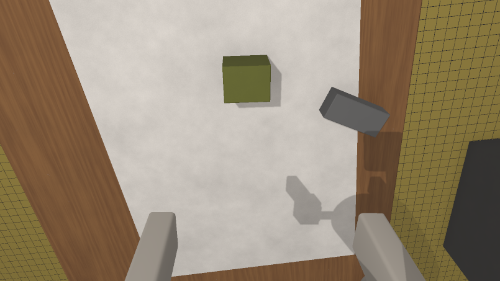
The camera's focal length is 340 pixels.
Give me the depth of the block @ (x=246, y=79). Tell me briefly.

Somewhere near 38.2 cm.

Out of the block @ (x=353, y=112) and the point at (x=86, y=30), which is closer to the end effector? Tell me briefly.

The closer one is the block @ (x=353, y=112).

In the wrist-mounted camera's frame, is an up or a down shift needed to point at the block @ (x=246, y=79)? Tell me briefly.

Head up to aim at the block @ (x=246, y=79).

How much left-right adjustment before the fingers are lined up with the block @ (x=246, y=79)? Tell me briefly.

0.3 cm to the left, approximately.

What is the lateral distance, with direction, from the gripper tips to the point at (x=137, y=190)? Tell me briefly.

16.3 cm to the left, roughly.

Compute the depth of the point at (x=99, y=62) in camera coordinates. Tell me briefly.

41.7 cm from the camera.

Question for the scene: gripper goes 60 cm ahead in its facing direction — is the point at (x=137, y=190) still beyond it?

no

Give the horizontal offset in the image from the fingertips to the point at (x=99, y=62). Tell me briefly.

About 18.2 cm to the left, I think.

